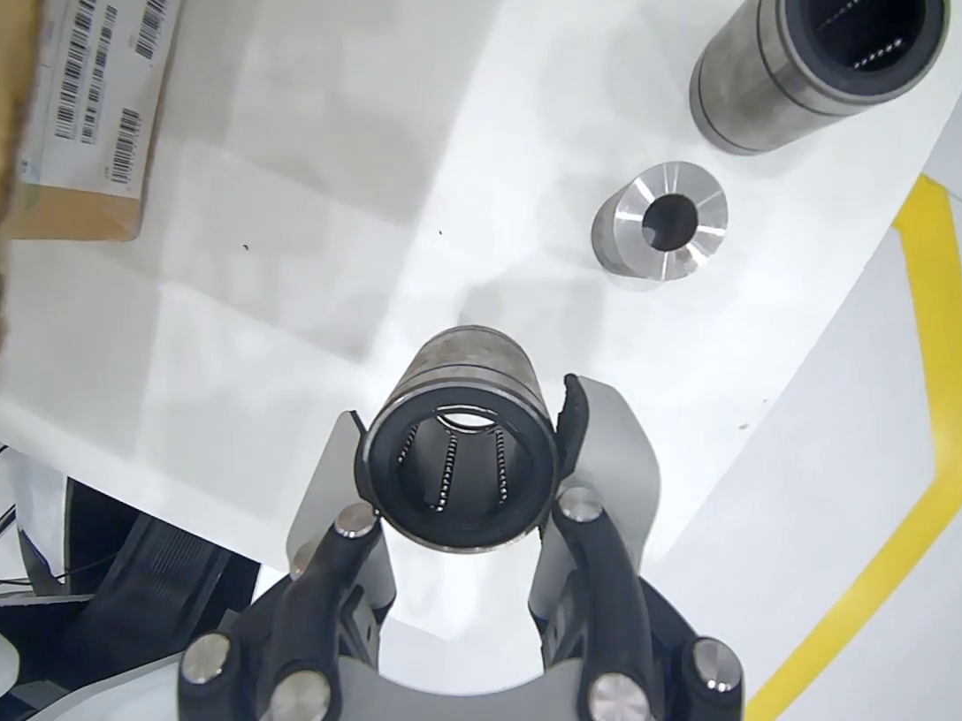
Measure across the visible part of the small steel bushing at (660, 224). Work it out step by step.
Physical span ~ 3.7 cm
Edge pixels: (629, 184), (695, 270)
Span in pixels = sqrt((695 - 629)**2 + (270 - 184)**2) = 108 px
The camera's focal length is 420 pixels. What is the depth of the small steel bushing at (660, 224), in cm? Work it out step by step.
Depth = focal length * physical span / span in pixels = 420 * 3.7 / 108 = 14.4 cm
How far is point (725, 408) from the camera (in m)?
0.205
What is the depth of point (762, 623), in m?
0.920
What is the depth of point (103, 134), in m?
0.166
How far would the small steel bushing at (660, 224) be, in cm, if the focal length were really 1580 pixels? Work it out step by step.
Depth = focal length * physical span / span in pixels = 1580 * 3.7 / 108 = 54.1 cm
